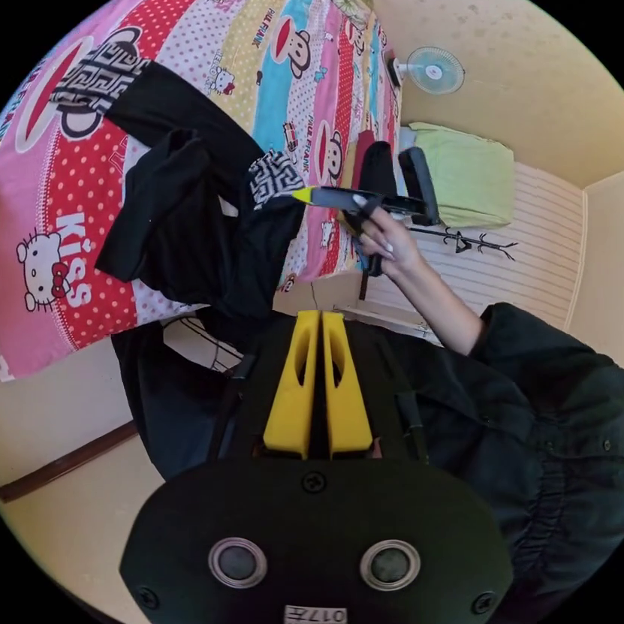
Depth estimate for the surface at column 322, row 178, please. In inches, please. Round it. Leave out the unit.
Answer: 19
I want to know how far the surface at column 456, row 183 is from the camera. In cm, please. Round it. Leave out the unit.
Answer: 131
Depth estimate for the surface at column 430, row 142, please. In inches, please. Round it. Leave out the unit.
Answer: 50
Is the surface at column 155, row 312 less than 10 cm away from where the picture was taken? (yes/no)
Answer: no
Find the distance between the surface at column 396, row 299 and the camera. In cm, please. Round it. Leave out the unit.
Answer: 225
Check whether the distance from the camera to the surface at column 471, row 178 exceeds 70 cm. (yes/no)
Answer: yes
